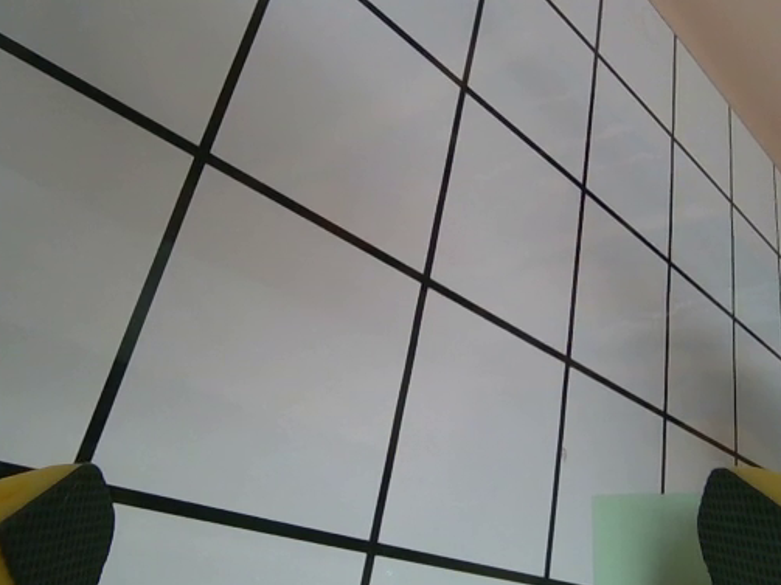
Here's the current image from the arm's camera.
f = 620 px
- Side offset from my fingertips to the pale mint-green paper @ [652, 578]? A rough figure will do.
- right by 13 centimetres
- How far away along the pointing direction is the pale mint-green paper @ [652, 578] from the gripper fingertips? A rough figure will do.
- 14 centimetres
